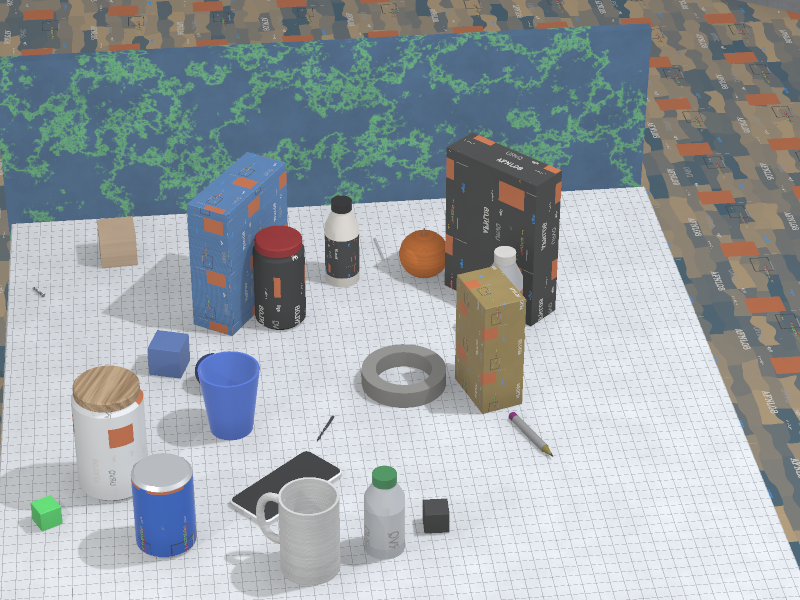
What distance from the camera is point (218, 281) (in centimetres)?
309.0

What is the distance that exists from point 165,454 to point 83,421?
0.116 metres

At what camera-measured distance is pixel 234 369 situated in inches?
116.00

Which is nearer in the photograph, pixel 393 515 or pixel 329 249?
pixel 393 515

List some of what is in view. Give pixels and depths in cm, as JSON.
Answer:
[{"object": "box", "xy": [503, 215], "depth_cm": 309.4}, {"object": "jar", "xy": [108, 430], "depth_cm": 276.0}]

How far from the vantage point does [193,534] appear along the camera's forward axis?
2744 millimetres

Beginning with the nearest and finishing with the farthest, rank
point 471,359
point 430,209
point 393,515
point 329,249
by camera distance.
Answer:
point 393,515, point 471,359, point 329,249, point 430,209

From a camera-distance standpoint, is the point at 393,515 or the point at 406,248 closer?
the point at 393,515

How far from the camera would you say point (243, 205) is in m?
3.058

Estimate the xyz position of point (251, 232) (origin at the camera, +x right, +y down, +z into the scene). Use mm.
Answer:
(-205, -93, 3101)

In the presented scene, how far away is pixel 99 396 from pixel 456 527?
18.44 inches

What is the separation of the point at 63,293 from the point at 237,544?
2.045ft

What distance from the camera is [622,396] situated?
3.016 metres

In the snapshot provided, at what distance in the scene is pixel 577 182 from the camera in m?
3.535

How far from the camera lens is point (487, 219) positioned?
311.9 cm

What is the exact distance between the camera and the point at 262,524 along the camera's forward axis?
2721 millimetres

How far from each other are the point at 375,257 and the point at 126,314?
0.381m

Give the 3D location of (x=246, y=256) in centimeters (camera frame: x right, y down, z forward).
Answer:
(-21.2, -6.0, 310.6)
